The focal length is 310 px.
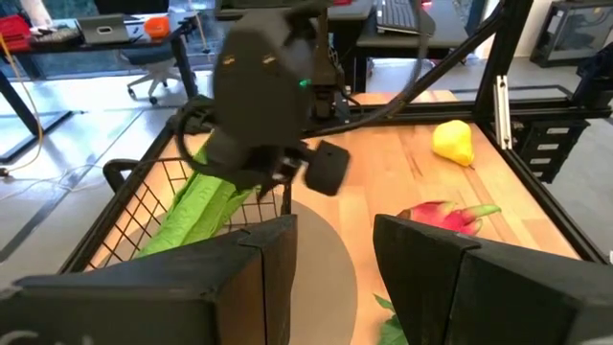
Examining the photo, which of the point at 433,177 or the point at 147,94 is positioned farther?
the point at 147,94

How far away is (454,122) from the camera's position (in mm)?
593

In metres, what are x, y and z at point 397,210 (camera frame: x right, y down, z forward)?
(0.148, 0.059, 0.525)

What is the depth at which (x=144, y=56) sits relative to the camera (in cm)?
270.0

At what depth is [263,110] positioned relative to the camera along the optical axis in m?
0.20

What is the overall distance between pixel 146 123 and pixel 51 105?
119.5cm

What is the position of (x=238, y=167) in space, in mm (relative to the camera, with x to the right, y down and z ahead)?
(-57, -7, 251)

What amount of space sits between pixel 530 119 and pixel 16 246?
232.7cm

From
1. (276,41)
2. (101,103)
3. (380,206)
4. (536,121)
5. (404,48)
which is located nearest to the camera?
(276,41)

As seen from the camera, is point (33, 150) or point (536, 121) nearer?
point (536, 121)

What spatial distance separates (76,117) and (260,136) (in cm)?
332.0

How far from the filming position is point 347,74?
1.15m

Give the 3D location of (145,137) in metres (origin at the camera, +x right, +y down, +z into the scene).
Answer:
(-1.302, -0.299, 2.443)

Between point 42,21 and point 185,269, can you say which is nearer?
point 185,269

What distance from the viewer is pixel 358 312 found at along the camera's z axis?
0.38 meters

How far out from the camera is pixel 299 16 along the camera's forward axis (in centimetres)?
20.0

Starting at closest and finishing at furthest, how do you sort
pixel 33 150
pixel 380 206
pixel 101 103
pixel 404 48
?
pixel 380 206 < pixel 404 48 < pixel 33 150 < pixel 101 103

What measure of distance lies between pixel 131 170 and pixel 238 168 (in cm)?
48.8

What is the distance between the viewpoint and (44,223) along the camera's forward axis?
1754 millimetres

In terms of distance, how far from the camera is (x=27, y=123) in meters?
2.49

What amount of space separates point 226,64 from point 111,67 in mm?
4016

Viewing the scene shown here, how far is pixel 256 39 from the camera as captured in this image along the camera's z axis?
0.18 metres

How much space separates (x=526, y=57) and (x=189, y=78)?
3364 mm
